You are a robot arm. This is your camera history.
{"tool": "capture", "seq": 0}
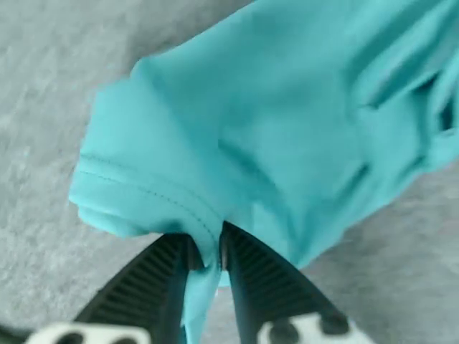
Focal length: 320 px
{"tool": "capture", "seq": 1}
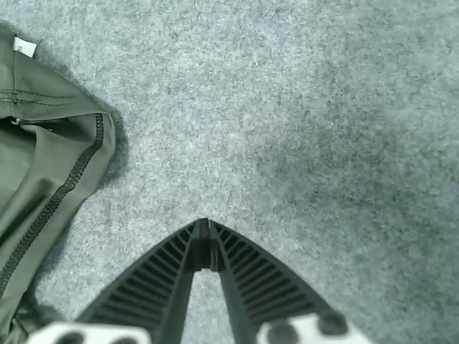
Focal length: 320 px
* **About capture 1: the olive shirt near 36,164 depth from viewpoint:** 18.7 cm
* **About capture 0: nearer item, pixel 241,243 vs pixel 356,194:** pixel 241,243
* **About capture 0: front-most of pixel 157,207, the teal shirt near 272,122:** pixel 157,207
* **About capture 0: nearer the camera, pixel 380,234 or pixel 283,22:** pixel 283,22
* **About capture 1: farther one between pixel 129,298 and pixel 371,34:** pixel 371,34
